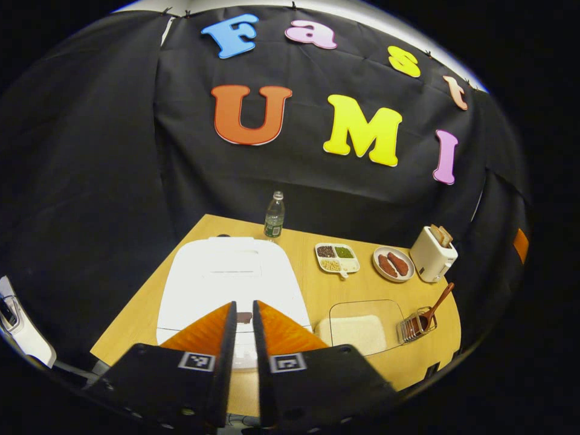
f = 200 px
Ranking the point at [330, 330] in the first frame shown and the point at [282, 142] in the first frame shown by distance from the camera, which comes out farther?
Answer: the point at [282, 142] in the first frame shown
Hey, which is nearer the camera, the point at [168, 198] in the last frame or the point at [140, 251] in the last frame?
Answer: the point at [140, 251] in the last frame
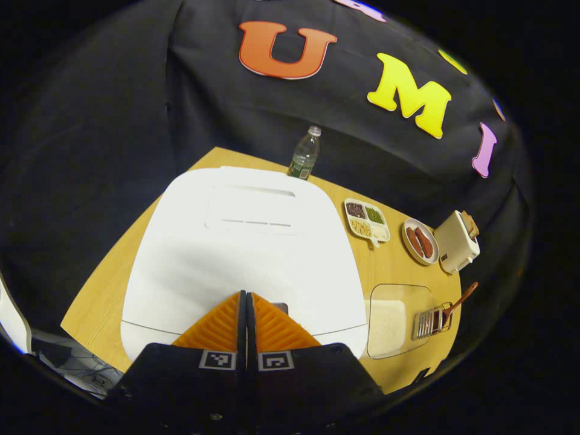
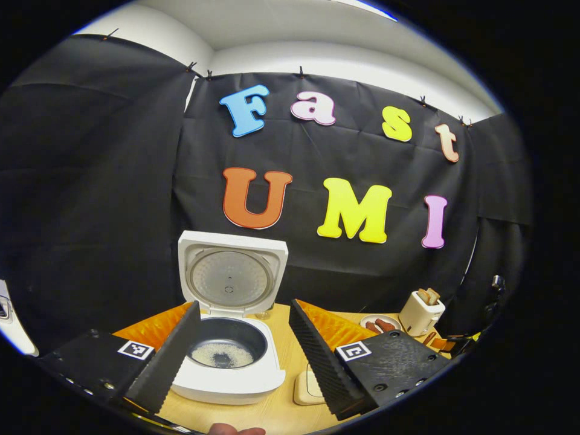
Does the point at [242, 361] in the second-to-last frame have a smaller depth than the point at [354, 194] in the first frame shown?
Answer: yes
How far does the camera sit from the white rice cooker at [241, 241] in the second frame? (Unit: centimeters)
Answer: about 19.5cm
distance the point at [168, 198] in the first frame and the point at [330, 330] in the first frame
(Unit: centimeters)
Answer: about 83.8cm
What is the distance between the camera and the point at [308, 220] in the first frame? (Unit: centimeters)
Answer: about 80.5cm
